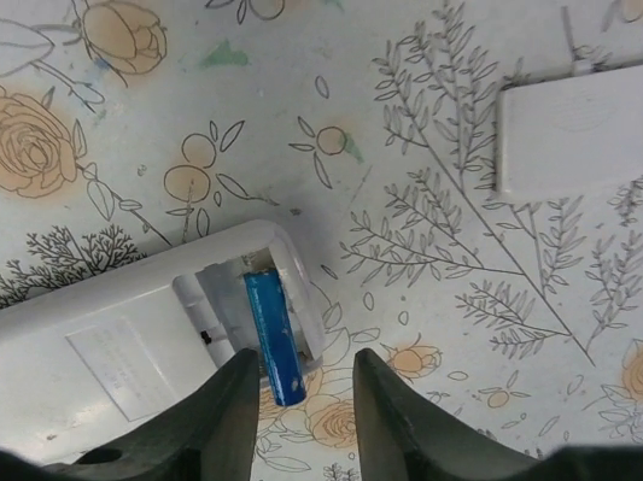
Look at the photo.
(1) How far forward is the blue battery at [266, 289], measured from the fingertips along where the gripper points in inches? Leave out the unit.
Solution: 0.6
(2) side-to-side offset of the blue battery at [266, 289] from fingertips
In inches, please. Leave out the unit. Count left as positive.
Solution: 0.4
